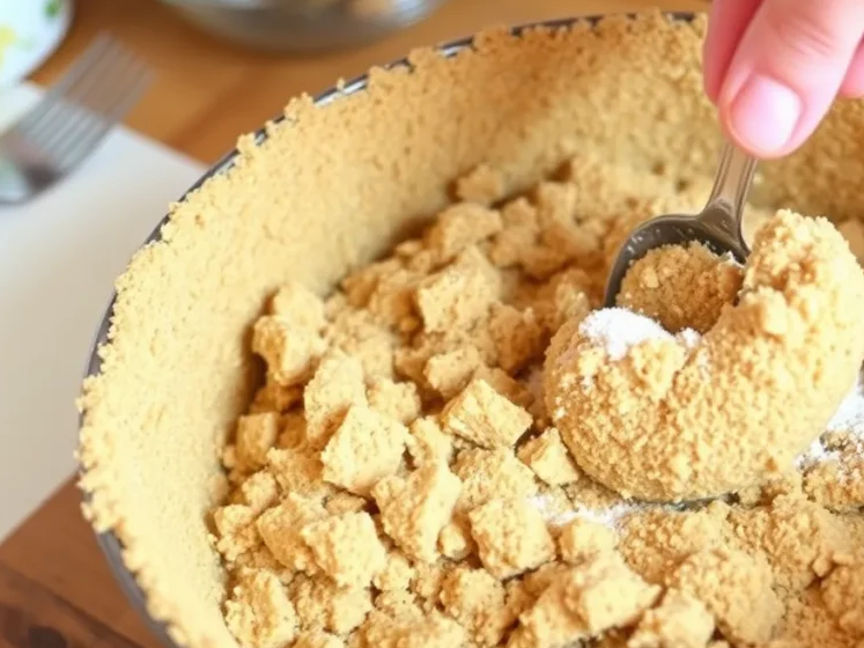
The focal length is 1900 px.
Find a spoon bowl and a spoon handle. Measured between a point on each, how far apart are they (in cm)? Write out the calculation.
Spoon bowl: at (695, 226), depth ≈ 35.8 cm
Spoon handle: at (732, 184), depth ≈ 34.9 cm
Offset across the image ≈ 0.9 cm
Depth offset = 35.8 − 34.9 = 0.9 cm
Total distance = √(offset across the image² + depth offset²) = √(0.9² + 0.9²) = 1.3 cm
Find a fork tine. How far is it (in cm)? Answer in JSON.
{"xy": [96, 107], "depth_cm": 44.4}
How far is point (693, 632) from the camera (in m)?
0.310
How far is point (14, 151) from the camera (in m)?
0.435
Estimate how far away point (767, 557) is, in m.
0.326
